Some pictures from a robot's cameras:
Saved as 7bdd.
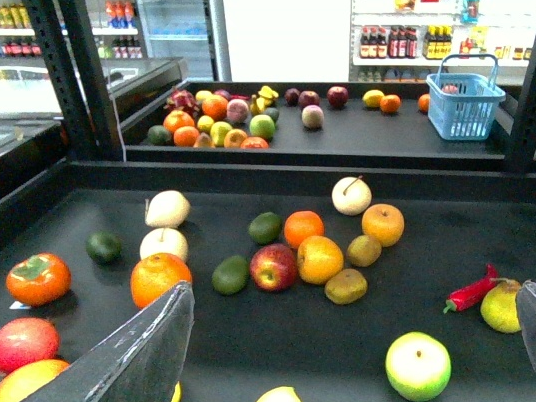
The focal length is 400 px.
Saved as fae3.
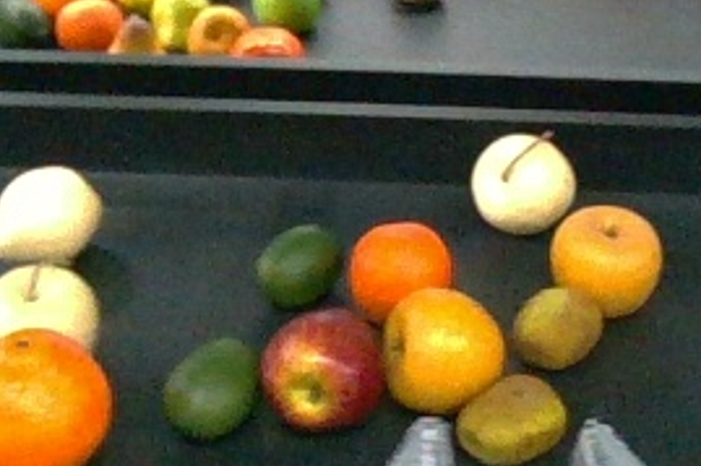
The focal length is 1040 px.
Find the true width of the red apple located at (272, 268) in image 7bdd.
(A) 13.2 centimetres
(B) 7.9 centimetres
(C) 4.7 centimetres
(B)
